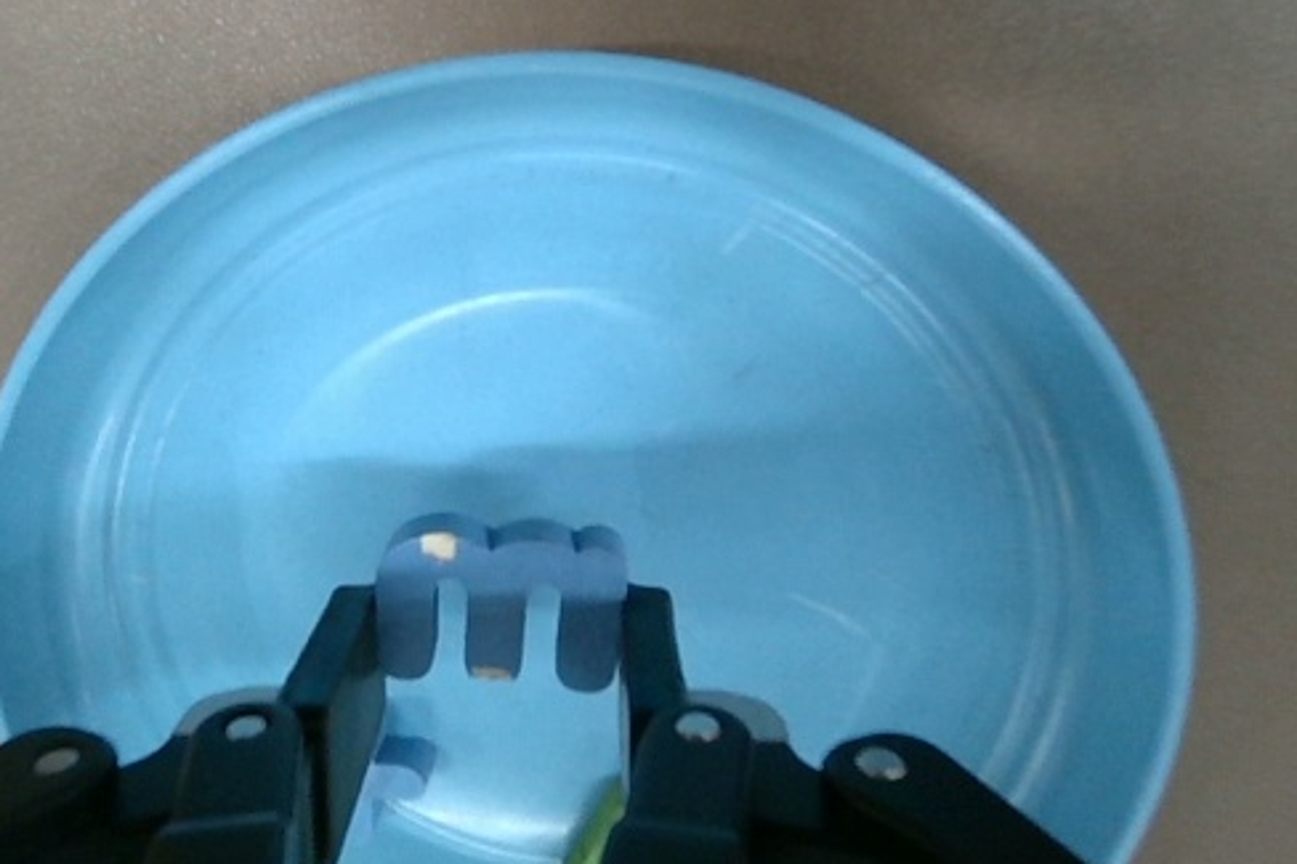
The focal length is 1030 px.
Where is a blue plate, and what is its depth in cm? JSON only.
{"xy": [655, 301], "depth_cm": 17.3}
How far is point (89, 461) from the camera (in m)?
0.178
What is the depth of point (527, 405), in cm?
18.0
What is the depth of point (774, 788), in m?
0.112
